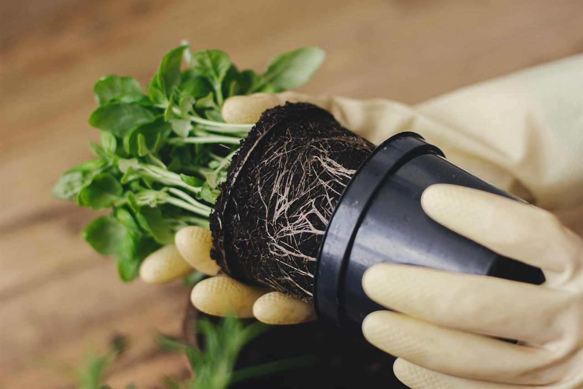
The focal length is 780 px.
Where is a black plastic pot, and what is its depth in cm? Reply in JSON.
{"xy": [397, 230], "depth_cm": 32.8}
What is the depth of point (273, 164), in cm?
36.2
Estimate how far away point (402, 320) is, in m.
0.32
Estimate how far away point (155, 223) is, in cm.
39.9
